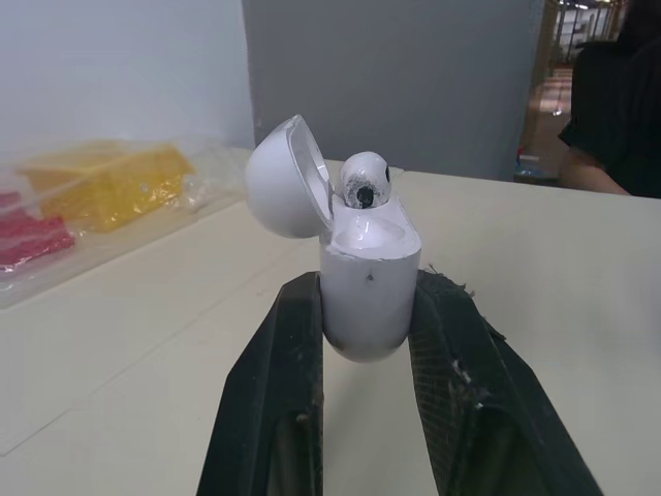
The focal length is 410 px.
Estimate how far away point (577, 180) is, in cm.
88.6
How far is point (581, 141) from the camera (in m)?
0.881
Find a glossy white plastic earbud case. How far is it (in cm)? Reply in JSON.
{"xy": [370, 243], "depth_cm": 7.6}
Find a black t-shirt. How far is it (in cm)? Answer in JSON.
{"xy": [614, 126], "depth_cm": 85.5}
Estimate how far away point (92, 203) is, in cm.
47.5
